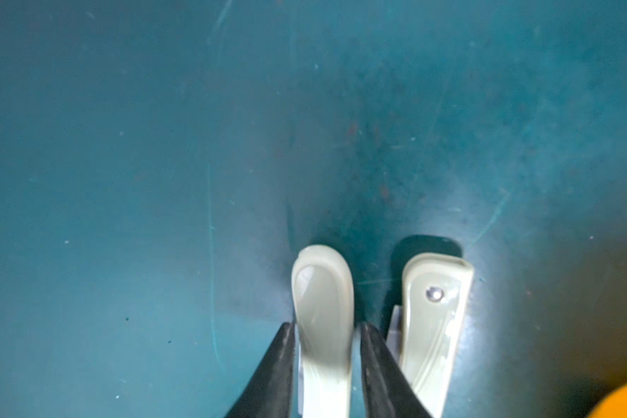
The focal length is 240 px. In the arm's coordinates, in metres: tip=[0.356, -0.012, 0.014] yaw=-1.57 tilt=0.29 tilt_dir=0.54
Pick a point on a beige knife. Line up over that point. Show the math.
Beige knife: pixel (325, 301)
Going straight down, the gripper lands at: (330, 340)
Error right in the picture ≈ 0.000 m
Error up in the picture ≈ 0.021 m
Picture right, in the arm's axes = (cos(yaw), sin(yaw)) = (cos(-1.57), sin(-1.57)) = (0.001, -1.000)
Picture up, in the arm's axes = (-sin(yaw), cos(yaw)) = (1.000, 0.001)
Move = error right * picture right + error up * picture up = 0.000 * (0.001, -1.000) + 0.021 * (1.000, 0.001) = (0.021, 0.000) m
New position = tip + move = (0.356, -0.012) + (0.021, 0.000) = (0.377, -0.012) m
Distance to move = sqrt(0.021^2 + 0.000^2) = 0.021 m
Lined up before the move (within 0.02 m)? 0.021 >= 0.02, so no
